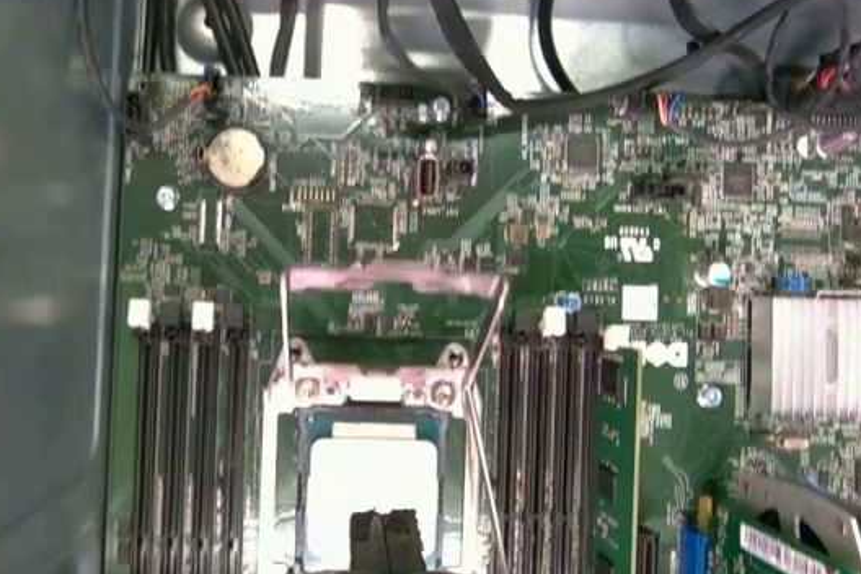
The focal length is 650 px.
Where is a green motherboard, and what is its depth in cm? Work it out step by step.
Location: (382, 284)
Endpoints: (112, 354), (852, 374)
Apparent span = √((852 - 112)² + (374 - 354)²) = 740 px
Actual span ≈ 25.8 cm
Distance from the camera = focal length × actual span / apparent span = 650 × 25.8 / 740 = 22.7 cm
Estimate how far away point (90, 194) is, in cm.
20.4
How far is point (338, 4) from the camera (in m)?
0.244
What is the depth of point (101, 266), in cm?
21.7
